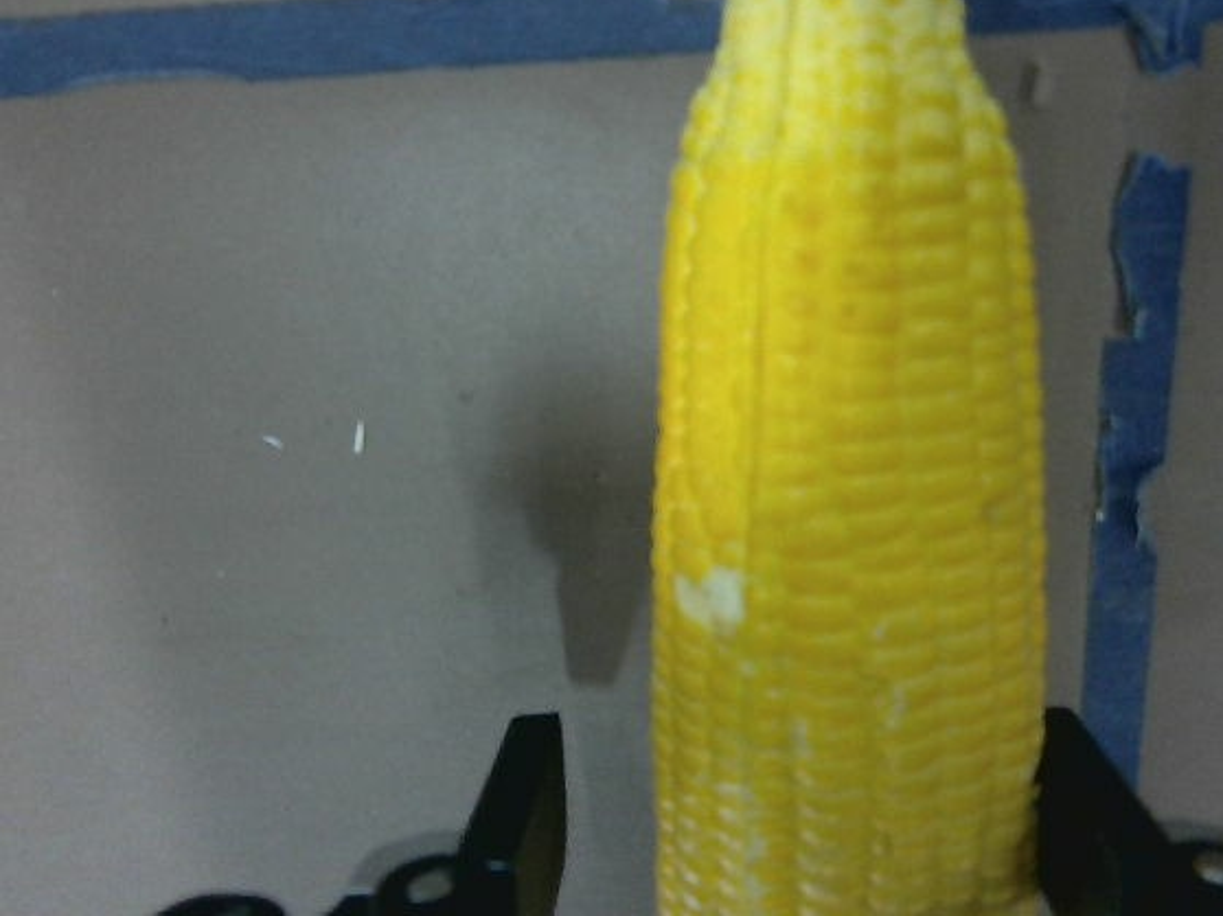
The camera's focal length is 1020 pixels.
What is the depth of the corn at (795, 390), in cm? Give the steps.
Real span ≈ 4.0 cm
Opposite edges: (660, 390), (1037, 390)
Span in the image = 1037 − 660 = 377 px
Depth = focal length × real span / span in the image = 1020 × 4.0 / 377 = 10.8 cm
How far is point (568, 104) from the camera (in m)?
0.136
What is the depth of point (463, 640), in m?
0.164
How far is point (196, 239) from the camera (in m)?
0.144
